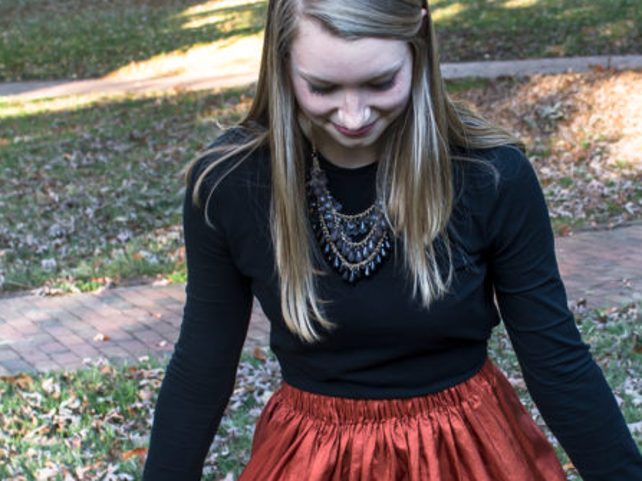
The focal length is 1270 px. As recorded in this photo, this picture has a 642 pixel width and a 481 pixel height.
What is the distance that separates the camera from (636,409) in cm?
550

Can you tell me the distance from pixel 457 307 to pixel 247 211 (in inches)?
15.4

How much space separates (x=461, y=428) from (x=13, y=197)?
32.1ft

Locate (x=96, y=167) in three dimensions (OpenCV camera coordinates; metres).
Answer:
(-2.14, -0.69, 12.62)

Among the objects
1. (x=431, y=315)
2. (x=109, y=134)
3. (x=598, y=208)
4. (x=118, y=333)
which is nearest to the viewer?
(x=431, y=315)

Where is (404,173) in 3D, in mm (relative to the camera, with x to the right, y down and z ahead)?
(138, -111, 2112)

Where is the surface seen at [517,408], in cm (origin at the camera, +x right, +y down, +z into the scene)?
(36, 30, 227)

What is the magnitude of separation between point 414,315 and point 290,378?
12.3 inches

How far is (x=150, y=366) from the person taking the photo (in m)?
6.55

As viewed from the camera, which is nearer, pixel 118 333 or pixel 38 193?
pixel 118 333

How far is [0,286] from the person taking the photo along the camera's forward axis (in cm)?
869

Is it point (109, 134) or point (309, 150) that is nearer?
point (309, 150)

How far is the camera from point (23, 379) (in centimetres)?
646

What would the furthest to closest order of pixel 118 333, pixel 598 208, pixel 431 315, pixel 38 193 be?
pixel 38 193 → pixel 598 208 → pixel 118 333 → pixel 431 315

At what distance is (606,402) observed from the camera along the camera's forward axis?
7.01 feet

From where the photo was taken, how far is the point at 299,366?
226 centimetres

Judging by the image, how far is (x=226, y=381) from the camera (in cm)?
232

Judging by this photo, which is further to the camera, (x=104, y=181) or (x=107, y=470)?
(x=104, y=181)

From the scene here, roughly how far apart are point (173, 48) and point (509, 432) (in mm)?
20213

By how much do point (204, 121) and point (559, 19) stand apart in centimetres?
789

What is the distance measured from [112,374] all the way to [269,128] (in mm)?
4397

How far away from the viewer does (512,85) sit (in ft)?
48.4

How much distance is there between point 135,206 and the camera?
10.8 meters
